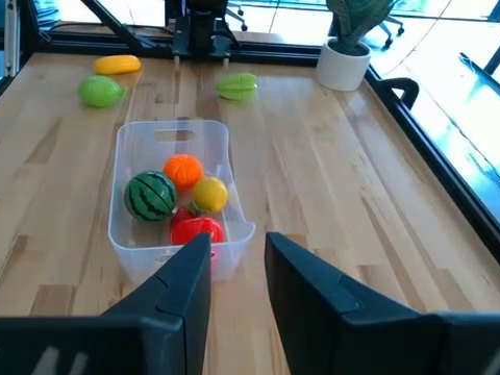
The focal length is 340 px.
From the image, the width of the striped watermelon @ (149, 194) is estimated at 0.060 m.
